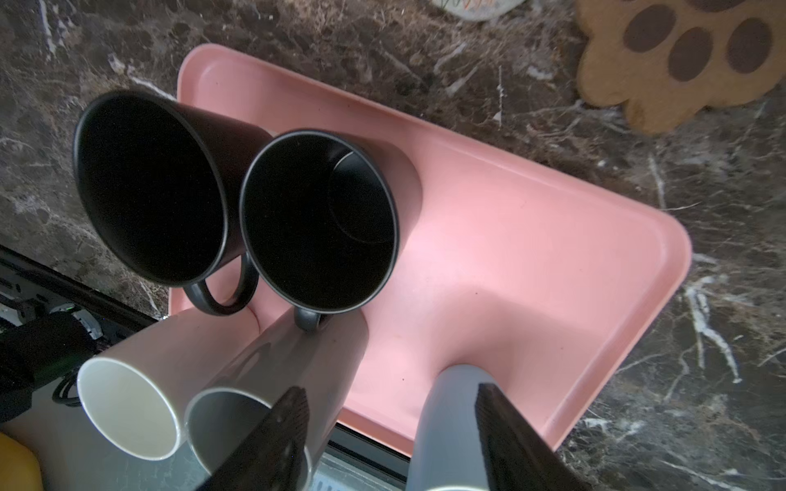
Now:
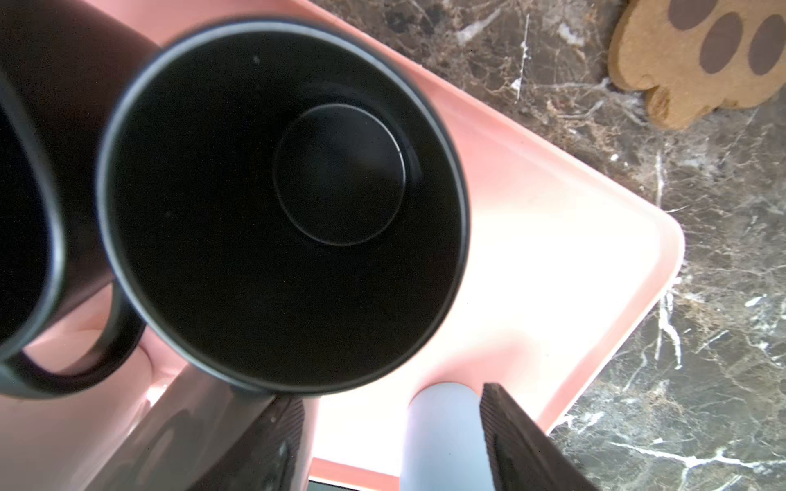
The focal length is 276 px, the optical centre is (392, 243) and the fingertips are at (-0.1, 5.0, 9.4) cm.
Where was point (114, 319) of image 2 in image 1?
[242, 279]
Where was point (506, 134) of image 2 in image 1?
[492, 155]
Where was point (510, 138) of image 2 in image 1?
[496, 158]
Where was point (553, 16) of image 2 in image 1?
[521, 63]
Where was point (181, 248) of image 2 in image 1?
[271, 233]
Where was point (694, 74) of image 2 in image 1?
[666, 84]
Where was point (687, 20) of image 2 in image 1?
[646, 43]
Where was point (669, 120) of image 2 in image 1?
[647, 126]
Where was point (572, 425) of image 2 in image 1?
[608, 430]
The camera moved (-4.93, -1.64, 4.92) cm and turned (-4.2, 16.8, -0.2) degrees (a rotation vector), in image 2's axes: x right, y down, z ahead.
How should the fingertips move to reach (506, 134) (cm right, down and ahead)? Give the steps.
Match in image 1: (492, 155)
Lens distortion: small
Corrected for the turn = (492, 155) rotated by (4.2, -16.8, 0.2) degrees = (409, 138)
Disparity in x = 409 − 506 = -97 px
Pixels from centre = 409 − 392 = 17 px
Depth = (focal length × move right − pixels from centre × move ahead) / disparity = (276 × (-4.93) − 17 × 4.92) / (-97) = (-1360.68 − 83.64) / (-97) = -1444.32 / (-97) = 14.9 cm
Right of the camera ≈ 6.1 cm
Down from the camera ≈ -5.5 cm
From the fingertips = (right, down, depth) − fingertips = (6.1, -5.5, 14.9) − (-0.1, 5.0, 9.4) = (6.2, -10.5, 5.5) cm
Is that point where the fingertips would close? no
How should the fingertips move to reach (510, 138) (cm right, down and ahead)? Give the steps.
Match in image 1: (496, 158)
Lens distortion: small
Corrected for the turn = (496, 158) rotated by (4.2, -16.8, 0.2) degrees = (412, 142)
Disparity in x = 412 − 510 = -98 px
Pixels from centre = 412 − 392 = 20 px
Depth = (focal length × move right − pixels from centre × move ahead) / disparity = (276 × (-4.93) − 20 × 4.92) / (-98) = (-1360.68 − 98.4) / (-98) = -1459.08 / (-98) = 14.9 cm
Right of the camera ≈ 6.4 cm
Down from the camera ≈ -5.3 cm
From the fingertips = (right, down, depth) − fingertips = (6.4, -5.3, 14.9) − (-0.1, 5.0, 9.4) = (6.5, -10.3, 5.5) cm
Is that point where the fingertips would close? no
